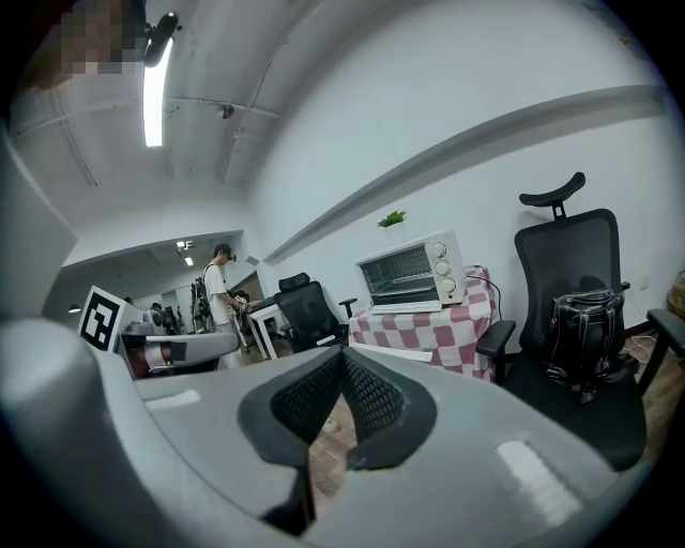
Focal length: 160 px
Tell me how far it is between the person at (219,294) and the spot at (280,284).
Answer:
0.63m.
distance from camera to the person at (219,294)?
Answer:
1.36m.
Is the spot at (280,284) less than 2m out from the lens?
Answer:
Yes.
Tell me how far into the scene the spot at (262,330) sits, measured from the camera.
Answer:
1.53m.
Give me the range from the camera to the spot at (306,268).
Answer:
2.02m.
